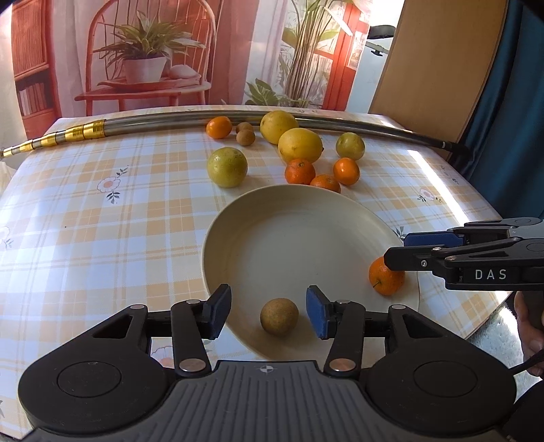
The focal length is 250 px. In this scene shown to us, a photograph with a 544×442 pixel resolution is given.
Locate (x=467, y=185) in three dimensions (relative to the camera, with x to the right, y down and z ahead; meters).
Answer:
(0.477, -0.105, 0.459)

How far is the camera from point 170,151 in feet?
1.10

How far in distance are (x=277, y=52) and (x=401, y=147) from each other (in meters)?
0.49

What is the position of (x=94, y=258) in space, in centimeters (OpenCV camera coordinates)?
(-16.2, 2.7, 19.9)

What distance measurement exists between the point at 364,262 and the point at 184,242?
0.588ft

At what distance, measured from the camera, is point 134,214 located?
0.24 meters

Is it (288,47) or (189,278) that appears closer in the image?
(189,278)

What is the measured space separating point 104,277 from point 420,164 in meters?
0.57

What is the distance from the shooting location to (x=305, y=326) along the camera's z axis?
188mm

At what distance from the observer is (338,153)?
40.7cm

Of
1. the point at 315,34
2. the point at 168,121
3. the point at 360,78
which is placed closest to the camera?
the point at 168,121

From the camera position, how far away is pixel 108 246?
8.32 inches

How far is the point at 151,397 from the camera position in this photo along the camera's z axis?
45 millimetres

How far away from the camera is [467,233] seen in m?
0.19

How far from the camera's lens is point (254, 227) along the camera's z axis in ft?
0.81

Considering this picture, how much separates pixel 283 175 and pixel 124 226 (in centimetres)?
20.7

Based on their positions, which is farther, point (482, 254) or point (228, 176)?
point (228, 176)

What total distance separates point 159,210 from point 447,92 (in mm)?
817

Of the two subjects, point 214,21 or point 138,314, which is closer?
point 138,314

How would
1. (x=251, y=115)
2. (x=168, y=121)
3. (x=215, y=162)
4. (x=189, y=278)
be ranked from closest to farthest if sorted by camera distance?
(x=189, y=278) → (x=215, y=162) → (x=168, y=121) → (x=251, y=115)

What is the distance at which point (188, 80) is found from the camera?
0.68 meters

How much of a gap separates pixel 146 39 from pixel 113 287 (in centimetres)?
73.8

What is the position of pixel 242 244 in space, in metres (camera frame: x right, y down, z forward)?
(-0.022, 0.014, 0.233)
